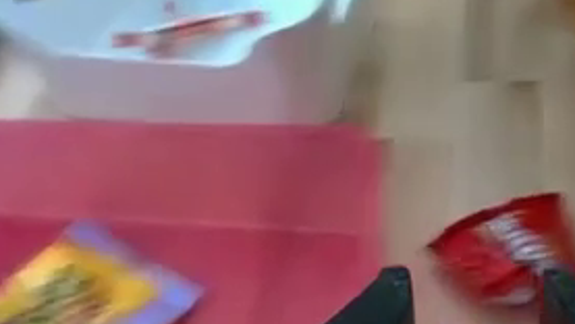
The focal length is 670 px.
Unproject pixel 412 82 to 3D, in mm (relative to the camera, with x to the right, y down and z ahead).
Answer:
(73, -47, 387)

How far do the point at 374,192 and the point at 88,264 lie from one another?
0.14 m

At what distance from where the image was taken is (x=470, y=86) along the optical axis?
0.37 m

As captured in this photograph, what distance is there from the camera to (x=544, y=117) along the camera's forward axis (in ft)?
1.13

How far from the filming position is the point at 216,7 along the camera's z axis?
46.6cm

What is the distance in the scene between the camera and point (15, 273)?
366 mm

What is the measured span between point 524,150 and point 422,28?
4.62 inches

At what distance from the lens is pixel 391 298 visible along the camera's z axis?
0.09 m

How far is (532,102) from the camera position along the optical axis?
35.4 cm

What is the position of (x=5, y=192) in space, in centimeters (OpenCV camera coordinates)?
(-14.1, 1.6, 37.6)

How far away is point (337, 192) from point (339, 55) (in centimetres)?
8.7

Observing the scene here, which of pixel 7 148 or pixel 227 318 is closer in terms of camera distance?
pixel 227 318

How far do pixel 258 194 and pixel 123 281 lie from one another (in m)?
0.07

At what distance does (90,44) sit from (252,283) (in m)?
0.21

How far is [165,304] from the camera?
32.2 cm

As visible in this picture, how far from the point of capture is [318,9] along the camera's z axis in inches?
12.63

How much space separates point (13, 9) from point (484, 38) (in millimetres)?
268

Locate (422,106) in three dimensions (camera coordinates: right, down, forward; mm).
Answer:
(76, -31, 371)

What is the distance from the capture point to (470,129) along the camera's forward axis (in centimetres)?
35.3

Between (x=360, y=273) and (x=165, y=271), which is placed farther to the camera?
(x=165, y=271)
